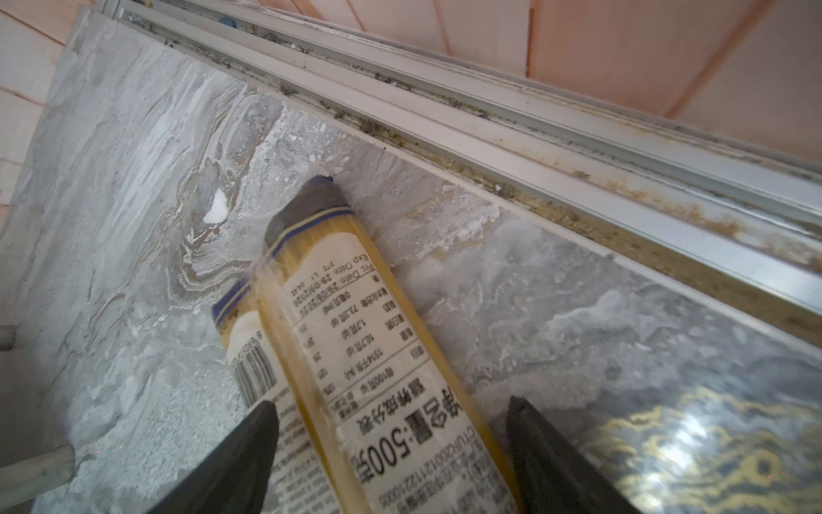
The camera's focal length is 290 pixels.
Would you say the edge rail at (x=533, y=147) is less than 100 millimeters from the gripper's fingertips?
no
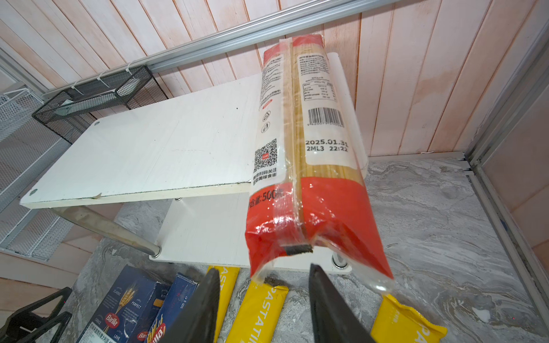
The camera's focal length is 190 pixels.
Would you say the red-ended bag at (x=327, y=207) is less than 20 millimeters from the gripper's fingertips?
no
